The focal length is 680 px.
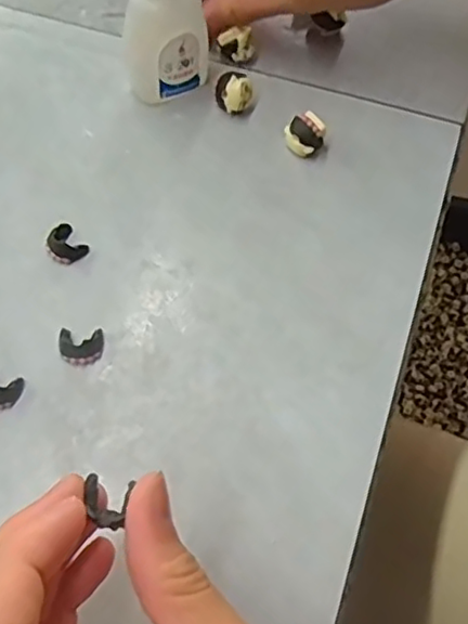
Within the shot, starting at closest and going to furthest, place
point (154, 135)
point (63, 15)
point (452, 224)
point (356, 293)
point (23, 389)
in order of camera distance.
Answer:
point (23, 389) < point (356, 293) < point (154, 135) < point (63, 15) < point (452, 224)

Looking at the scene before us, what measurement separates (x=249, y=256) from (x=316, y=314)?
0.036m

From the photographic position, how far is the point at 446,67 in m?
0.318

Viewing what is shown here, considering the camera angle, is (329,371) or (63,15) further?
(63,15)

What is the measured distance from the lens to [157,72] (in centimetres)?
29.1

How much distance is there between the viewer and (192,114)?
0.302m

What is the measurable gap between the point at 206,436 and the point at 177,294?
5.8 cm

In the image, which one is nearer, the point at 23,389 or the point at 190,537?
the point at 190,537

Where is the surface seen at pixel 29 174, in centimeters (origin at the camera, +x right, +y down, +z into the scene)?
(-8.6, -5.8, 28.5)

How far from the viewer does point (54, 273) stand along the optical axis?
26.3 cm

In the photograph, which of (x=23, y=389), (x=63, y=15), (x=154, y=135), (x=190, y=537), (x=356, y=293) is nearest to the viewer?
(x=190, y=537)

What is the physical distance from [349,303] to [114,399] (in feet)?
0.315

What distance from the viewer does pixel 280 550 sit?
21.9 centimetres

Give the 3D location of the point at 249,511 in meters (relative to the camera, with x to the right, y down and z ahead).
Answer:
(0.005, 0.065, 0.223)

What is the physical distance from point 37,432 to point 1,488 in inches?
0.85

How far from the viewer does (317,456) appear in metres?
0.233

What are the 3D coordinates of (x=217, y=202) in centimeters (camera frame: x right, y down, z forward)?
(-0.7, -4.5, 28.2)

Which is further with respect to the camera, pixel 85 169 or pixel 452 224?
pixel 452 224

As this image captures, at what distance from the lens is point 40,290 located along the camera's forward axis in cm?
25.9

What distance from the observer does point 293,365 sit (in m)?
0.249

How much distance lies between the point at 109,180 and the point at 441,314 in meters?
0.873

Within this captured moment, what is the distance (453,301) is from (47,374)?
0.940 meters

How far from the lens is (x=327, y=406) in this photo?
0.791 ft
